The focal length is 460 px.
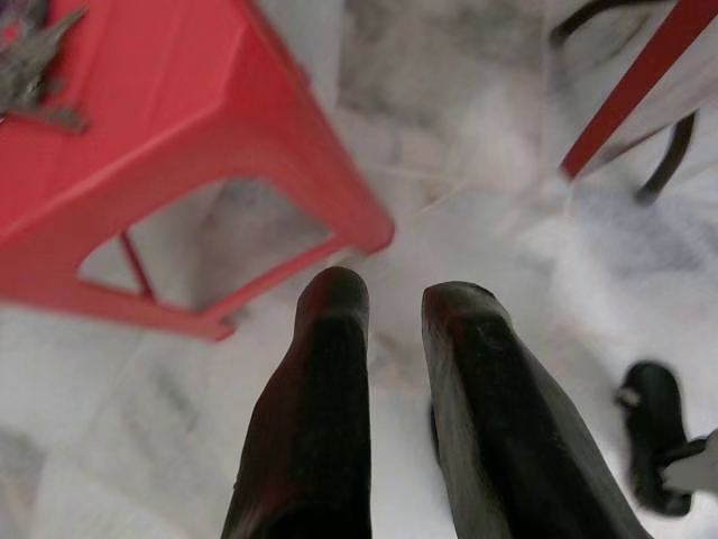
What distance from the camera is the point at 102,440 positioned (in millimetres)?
701

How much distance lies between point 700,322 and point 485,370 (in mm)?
699

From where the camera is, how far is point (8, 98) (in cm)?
24.3

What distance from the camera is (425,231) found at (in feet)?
2.18

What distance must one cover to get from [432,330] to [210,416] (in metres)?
0.67

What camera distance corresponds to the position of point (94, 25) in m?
0.25

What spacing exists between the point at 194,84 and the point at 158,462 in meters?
0.63

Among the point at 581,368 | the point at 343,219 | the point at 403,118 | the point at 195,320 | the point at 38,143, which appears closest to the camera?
the point at 38,143

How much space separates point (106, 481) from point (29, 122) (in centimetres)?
63.8

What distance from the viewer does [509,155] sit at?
2.176ft

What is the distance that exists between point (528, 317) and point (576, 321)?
63mm

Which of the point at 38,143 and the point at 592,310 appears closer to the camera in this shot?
the point at 38,143

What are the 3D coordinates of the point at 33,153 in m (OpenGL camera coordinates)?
(-0.180, 0.063, -0.247)

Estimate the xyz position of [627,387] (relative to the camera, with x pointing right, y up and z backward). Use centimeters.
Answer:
(35.1, -15.8, -60.1)

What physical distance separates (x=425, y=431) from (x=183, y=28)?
0.56 meters

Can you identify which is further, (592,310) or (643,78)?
(592,310)

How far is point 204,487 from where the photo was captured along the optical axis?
2.210 feet

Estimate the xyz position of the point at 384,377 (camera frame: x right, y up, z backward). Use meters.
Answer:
(0.030, -0.156, -0.653)

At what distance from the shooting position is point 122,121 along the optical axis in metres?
0.24

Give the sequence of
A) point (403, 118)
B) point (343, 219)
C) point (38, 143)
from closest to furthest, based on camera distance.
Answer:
point (38, 143)
point (343, 219)
point (403, 118)

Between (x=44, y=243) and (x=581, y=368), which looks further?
(x=581, y=368)

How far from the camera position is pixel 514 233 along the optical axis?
651 mm

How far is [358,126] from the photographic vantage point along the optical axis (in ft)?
2.28
